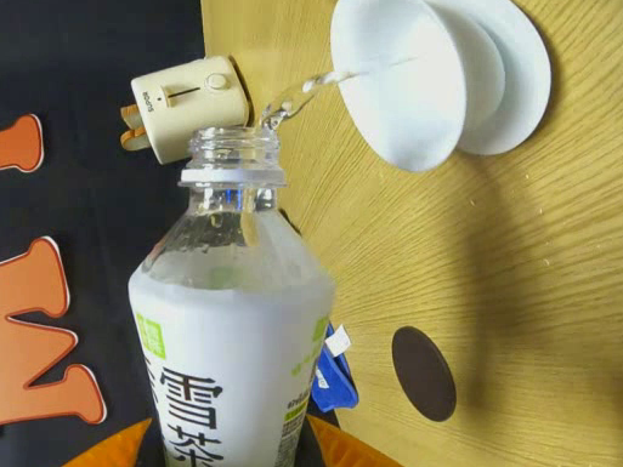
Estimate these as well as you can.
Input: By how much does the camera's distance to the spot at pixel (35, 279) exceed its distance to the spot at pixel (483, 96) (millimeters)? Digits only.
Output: 387
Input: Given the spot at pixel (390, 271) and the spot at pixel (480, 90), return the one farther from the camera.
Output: spot at pixel (390, 271)
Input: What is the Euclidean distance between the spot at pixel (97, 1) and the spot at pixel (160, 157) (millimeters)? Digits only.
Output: 375
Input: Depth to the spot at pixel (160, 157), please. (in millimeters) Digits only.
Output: 547
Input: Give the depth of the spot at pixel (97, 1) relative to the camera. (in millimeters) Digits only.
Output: 499
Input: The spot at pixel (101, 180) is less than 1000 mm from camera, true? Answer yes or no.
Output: yes
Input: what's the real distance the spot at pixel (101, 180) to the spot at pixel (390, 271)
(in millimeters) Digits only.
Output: 498
